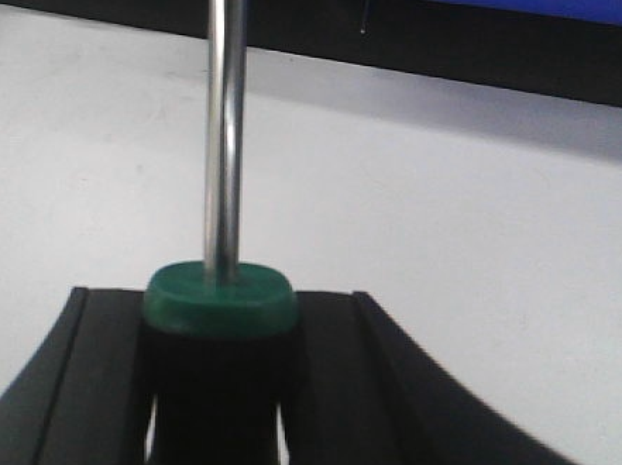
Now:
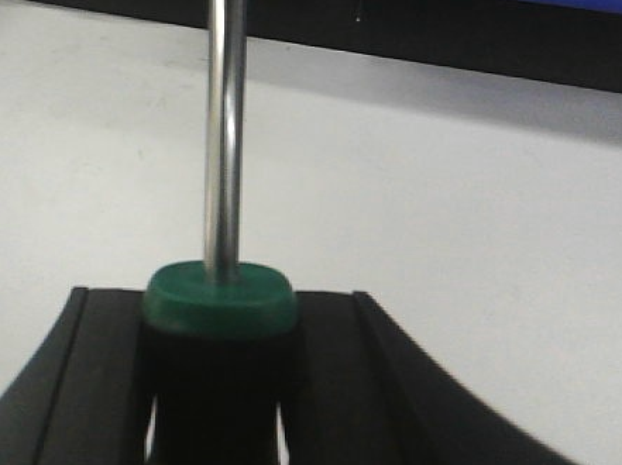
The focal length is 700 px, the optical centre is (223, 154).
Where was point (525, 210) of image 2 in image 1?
[533, 229]
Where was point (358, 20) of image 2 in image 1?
[363, 32]
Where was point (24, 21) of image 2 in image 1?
[23, 30]
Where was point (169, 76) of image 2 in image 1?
[170, 87]
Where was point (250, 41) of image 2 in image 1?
[251, 52]
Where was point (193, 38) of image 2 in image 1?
[194, 49]
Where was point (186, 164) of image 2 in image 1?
[186, 178]
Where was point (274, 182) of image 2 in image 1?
[275, 198]
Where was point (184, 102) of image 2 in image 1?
[184, 114]
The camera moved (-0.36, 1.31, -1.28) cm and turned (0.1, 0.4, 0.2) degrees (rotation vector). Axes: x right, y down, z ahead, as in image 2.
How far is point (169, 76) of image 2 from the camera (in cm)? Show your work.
In image 1: (170, 87)
Lens distortion: small
Without the rotation = (170, 87) rotated by (-0.1, -0.4, -0.2) degrees = (165, 88)
Parallax in y = 88 - 76 = 12 px
Pixels from centre = 88 - 154 = -66 px
Depth = (focal length * move down - pixels from centre * move ahead) / parallax = (700 * 1.31 - (-66) * (-1.28)) / 12 = (917 - 84.48) / 12 = 832.52 / 12 = 69.4 cm
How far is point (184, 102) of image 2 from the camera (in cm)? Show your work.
In image 1: (184, 114)
Lens distortion: small
Without the rotation = (184, 114) rotated by (-0.1, -0.4, -0.2) degrees = (179, 115)
Parallax in y = 115 - 102 = 13 px
Pixels from centre = 115 - 154 = -39 px
Depth = (focal length * move down - pixels from centre * move ahead) / parallax = (700 * 1.31 - (-39) * (-1.28)) / 13 = (917 - 49.92) / 13 = 867.08 / 13 = 66.7 cm
